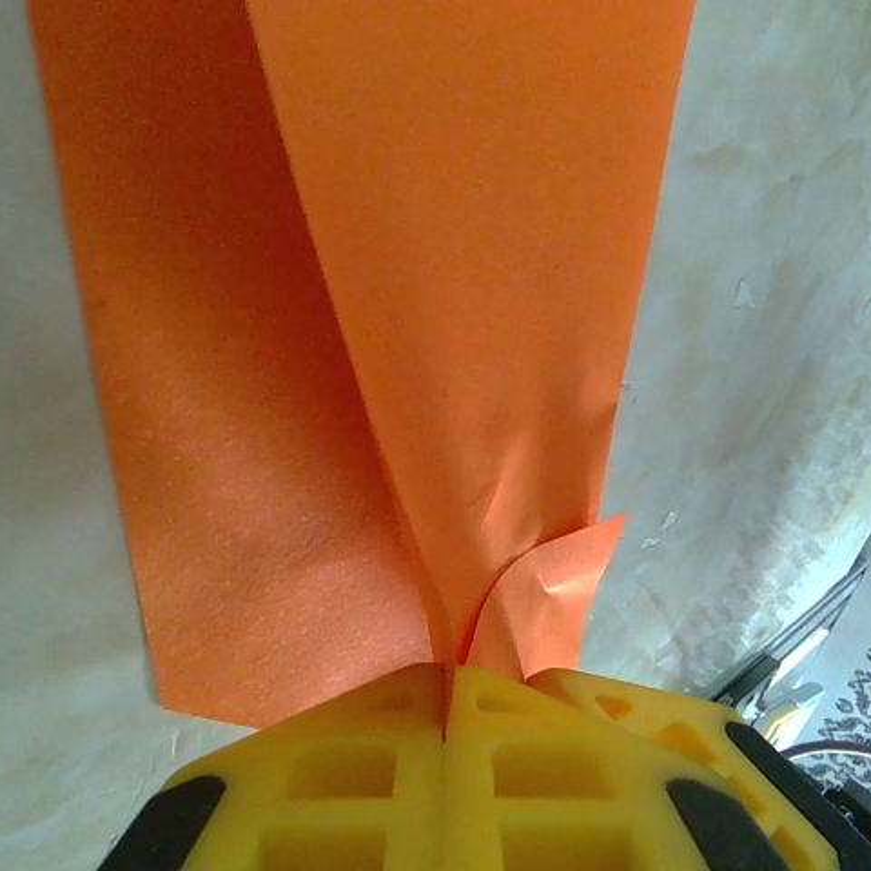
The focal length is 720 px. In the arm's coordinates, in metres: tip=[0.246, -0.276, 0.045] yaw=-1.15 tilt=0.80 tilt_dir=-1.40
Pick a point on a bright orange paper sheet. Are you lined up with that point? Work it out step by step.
Bright orange paper sheet: pixel (360, 385)
Going straight down, the gripper lands at: (308, 579)
Offset right in the image ≈ 0.013 m
Offset up in the image ≈ 0.031 m
Image right, in the arm's axes = (cos(yaw), sin(yaw)) = (cos(-1.15), sin(-1.15)) = (0.408, -0.913)
Image up, in the arm's axes = (-sin(yaw), cos(yaw)) = (0.913, 0.408)
Move = offset right × image right + offset up × image up = 0.013 × (0.408, -0.913) + 0.031 × (0.913, 0.408) = (0.034, 0.001) m
Target = tip + move = (0.246, -0.276) + (0.034, 0.001) = (0.280, -0.275) m
Distance to move = √(0.034² + 0.001²) = 0.034 m
Lined up (within 0.02 m)? 0.034 ≥ 0.02, so no
